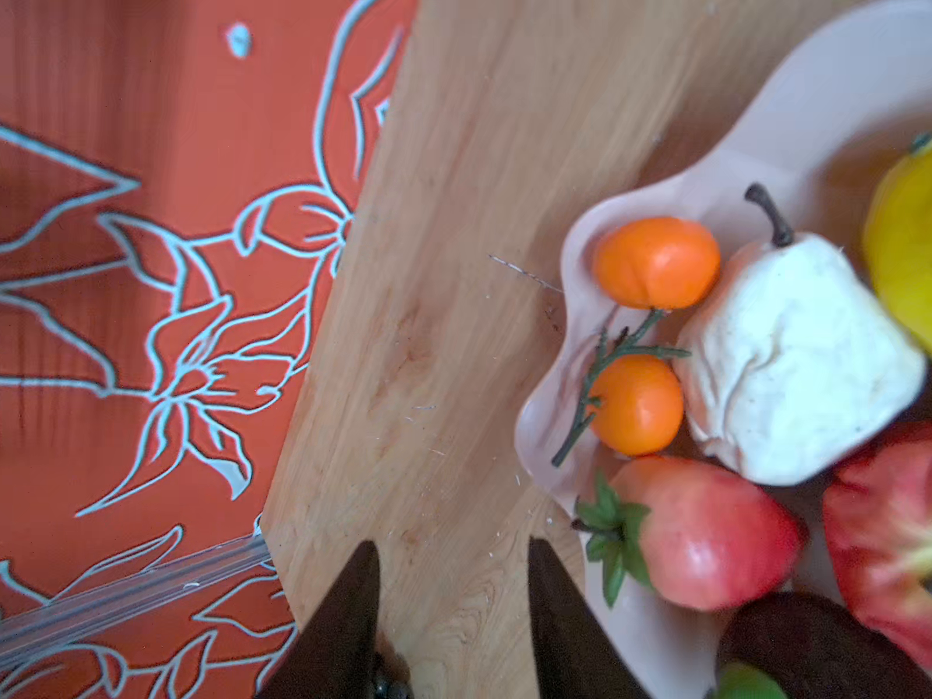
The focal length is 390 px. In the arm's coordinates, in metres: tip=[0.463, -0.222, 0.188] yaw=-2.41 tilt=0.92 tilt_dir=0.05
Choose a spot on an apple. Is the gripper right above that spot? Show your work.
Apple: at (912, 498)
Spot straight below the gripper: (608, 478)
Error right in the image ≈ 0.082 m
Error up in the image ≈ 0.008 m (measured in the arm's xy plane; from this camera angle, the point appears below the landing spot)
Image right, in the arm's axes = (cos(yaw), sin(yaw)) = (cos(-2.41), sin(-2.41)) = (-0.744, -0.668)
Image up, in the arm's axes = (-sin(yaw), cos(yaw)) = (0.668, -0.744)
Move = error right · image right + error up · image up = 0.082 · (-0.744, -0.668) + 0.008 · (0.668, -0.744) = (-0.056, -0.061) m
Target = tip + move = (0.463, -0.222) + (-0.056, -0.061) = (0.407, -0.283) m
Distance to move = √((-0.056)² + (-0.061)²) = 0.083 m
Lined up (within 0.02 m)? 0.083 ≥ 0.02, so no
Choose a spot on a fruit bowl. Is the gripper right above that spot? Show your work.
Fruit bowl: at (896, 69)
Spot straight below the gripper: (608, 478)
Error right in the image ≈ 0.086 m
Error up in the image ≈ 0.126 m
Image right, in the arm's axes = (cos(yaw), sin(yaw)) = (cos(-2.41), sin(-2.41)) = (-0.744, -0.668)
Image up, in the arm's axes = (-sin(yaw), cos(yaw)) = (0.668, -0.744)
Move = error right · image right + error up · image up = 0.086 · (-0.744, -0.668) + 0.126 · (0.668, -0.744) = (0.020, -0.151) m
Target = tip + move = (0.463, -0.222) + (0.020, -0.151) = (0.483, -0.373) m
Distance to move = √(0.020² + (-0.151)²) = 0.152 m
Lined up (within 0.02 m)? 0.152 ≥ 0.02, so no
